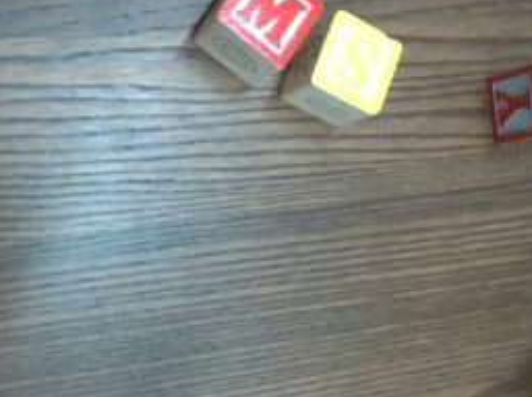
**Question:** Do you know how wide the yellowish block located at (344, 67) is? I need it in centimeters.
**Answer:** 3.4 centimeters

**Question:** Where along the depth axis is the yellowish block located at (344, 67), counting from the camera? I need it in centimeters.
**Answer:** 24.3 centimeters

